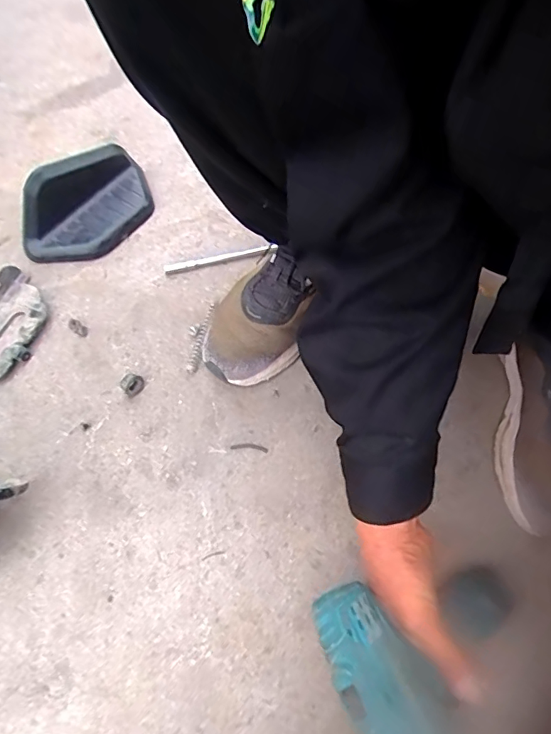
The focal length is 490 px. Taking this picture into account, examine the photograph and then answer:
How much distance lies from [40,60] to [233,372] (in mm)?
726

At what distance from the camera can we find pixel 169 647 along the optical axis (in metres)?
0.458

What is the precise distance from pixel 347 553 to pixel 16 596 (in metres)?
0.326

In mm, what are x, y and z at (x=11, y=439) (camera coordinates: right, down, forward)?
(-290, 80, 542)

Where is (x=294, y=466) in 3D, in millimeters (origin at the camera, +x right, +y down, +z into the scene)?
(20, 108, 534)

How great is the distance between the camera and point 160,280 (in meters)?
0.635

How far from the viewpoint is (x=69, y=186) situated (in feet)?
2.064

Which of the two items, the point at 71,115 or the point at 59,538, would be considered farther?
the point at 71,115

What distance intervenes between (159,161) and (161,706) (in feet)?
2.211

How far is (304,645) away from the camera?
0.457m

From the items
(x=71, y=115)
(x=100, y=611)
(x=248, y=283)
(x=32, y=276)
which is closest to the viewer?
(x=100, y=611)

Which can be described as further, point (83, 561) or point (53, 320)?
point (53, 320)

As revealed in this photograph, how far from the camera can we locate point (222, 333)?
555mm

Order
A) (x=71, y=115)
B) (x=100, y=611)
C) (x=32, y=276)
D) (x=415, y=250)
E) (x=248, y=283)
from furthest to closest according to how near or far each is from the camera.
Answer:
1. (x=71, y=115)
2. (x=32, y=276)
3. (x=248, y=283)
4. (x=100, y=611)
5. (x=415, y=250)

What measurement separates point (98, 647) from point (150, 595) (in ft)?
0.204

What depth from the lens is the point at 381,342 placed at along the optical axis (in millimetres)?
351

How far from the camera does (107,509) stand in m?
0.512

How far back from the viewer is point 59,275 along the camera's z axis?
0.638 metres

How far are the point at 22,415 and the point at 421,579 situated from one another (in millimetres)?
445

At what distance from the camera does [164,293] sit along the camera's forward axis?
0.627 meters

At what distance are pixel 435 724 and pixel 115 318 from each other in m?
0.508

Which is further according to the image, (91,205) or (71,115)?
(71,115)

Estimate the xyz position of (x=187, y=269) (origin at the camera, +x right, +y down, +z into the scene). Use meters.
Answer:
(-0.115, -0.127, 0.642)
